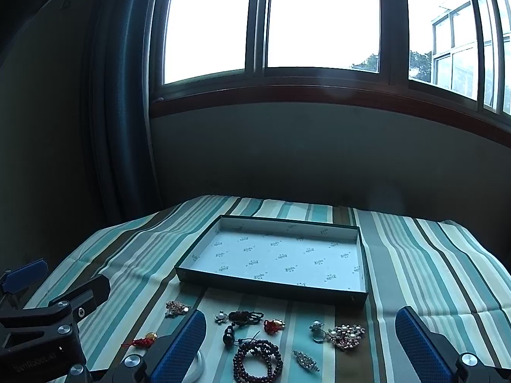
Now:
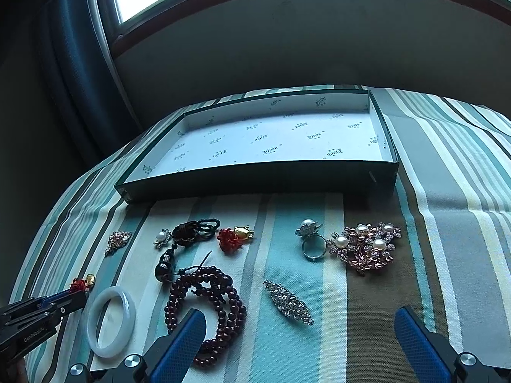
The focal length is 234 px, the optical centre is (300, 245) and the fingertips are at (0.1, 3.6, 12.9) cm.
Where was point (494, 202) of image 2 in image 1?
[428, 310]
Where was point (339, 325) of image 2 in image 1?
[330, 373]
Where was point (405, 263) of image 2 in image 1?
[365, 346]
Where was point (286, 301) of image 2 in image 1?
[305, 360]
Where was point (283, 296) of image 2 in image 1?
[304, 358]
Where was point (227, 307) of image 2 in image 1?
[273, 362]
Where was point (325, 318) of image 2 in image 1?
[324, 370]
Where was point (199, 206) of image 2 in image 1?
[246, 301]
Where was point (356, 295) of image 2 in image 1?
[339, 360]
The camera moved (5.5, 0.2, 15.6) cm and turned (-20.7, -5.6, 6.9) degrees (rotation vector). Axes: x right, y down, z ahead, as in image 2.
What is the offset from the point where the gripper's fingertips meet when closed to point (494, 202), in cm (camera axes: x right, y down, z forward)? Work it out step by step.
Match in image 1: (428, 310)
Lens distortion: too large to triangulate
Estimated depth ≈ 17.8 cm
Right of the camera ≈ 20.2 cm
Down from the camera ≈ -4.5 cm
Offset = (right, down, depth) - fingertips = (20.2, -4.5, 17.8) - (0.1, 3.6, 12.9) = (20.1, -8.1, 4.9) cm
Between the fingers? no
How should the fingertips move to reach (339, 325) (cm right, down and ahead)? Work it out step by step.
Match in image 1: (330, 373)
Lens distortion: too large to triangulate
Estimated depth ≈ 13.8 cm
Right of the camera ≈ 2.4 cm
Down from the camera ≈ 5.0 cm
Offset = (right, down, depth) - fingertips = (2.4, 5.0, 13.8) - (0.1, 3.6, 12.9) = (2.3, 1.4, 0.9) cm
Between the fingers? maybe
